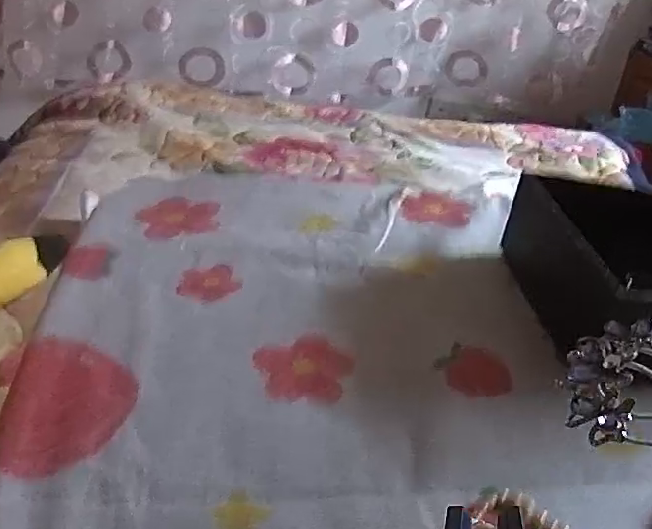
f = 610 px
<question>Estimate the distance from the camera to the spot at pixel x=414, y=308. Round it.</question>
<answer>31 centimeters</answer>
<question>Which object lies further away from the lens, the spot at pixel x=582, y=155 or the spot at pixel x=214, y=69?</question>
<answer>The spot at pixel x=214, y=69</answer>
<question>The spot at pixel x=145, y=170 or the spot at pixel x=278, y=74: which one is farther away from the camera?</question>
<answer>The spot at pixel x=278, y=74</answer>
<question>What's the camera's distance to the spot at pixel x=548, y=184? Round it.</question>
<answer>34 centimeters</answer>
